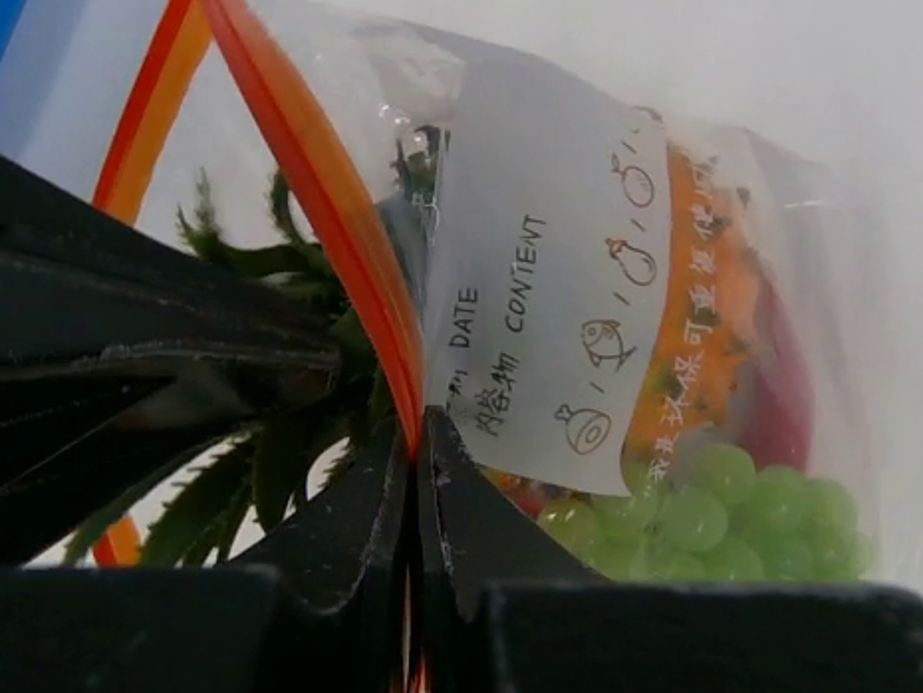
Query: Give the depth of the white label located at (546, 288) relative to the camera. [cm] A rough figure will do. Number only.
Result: 16
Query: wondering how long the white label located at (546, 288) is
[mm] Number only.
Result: 85
